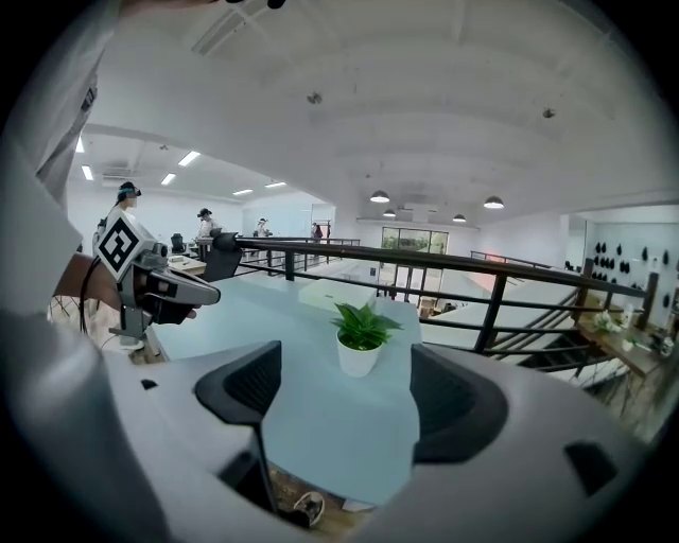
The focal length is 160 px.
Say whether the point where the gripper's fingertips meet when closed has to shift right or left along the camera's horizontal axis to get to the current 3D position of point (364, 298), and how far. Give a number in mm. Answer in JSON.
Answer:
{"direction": "right", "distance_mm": 89}

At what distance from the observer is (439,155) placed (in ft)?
11.028

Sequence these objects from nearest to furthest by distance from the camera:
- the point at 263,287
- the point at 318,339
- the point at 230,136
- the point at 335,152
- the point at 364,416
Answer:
1. the point at 364,416
2. the point at 318,339
3. the point at 263,287
4. the point at 230,136
5. the point at 335,152

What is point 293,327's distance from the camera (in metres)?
0.525

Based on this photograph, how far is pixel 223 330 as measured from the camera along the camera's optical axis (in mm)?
442

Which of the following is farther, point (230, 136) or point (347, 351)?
point (230, 136)

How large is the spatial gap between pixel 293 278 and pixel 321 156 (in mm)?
3947

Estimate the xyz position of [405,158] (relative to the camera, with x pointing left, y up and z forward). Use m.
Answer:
(-1.733, 3.149, 3.915)

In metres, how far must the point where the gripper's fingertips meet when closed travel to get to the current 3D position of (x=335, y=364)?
0.331

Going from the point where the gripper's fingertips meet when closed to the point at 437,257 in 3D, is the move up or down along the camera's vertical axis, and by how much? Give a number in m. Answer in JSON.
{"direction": "up", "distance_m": 0.113}

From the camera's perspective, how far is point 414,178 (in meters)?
4.930

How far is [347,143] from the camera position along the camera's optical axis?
3.606 m

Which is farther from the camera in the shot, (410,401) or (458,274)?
(458,274)

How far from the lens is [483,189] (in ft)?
13.741

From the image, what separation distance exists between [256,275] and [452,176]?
5905mm

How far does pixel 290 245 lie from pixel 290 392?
3.208 ft

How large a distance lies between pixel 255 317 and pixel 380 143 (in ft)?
15.153

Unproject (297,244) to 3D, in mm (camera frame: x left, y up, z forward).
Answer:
(336, 167, 1095)

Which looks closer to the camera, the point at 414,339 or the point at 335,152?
the point at 414,339

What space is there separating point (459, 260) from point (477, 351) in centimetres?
64.7

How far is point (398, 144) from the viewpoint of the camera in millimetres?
3373

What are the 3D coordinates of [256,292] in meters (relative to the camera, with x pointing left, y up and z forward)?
(0.486, -0.131, 0.803)

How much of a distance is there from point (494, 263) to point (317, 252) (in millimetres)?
1071

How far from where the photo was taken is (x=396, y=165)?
14.336 ft

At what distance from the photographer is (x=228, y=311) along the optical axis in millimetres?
566

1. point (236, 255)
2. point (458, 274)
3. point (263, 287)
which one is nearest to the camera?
point (263, 287)

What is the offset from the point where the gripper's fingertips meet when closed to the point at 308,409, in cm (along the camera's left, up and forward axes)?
(6.3, -21.6, 13.4)
